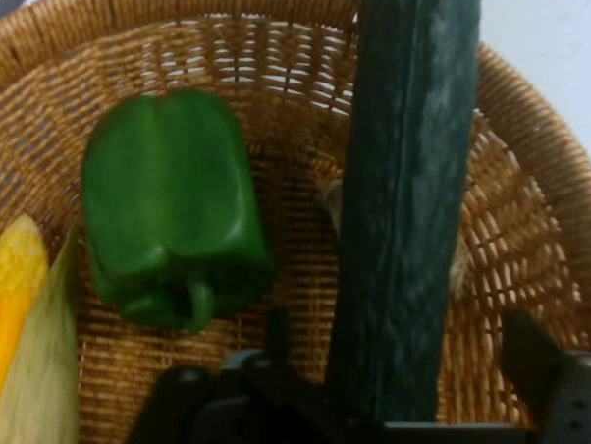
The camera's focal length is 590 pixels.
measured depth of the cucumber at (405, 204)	169 mm
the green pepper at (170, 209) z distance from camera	208 mm
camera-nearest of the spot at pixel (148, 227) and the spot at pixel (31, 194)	the spot at pixel (148, 227)
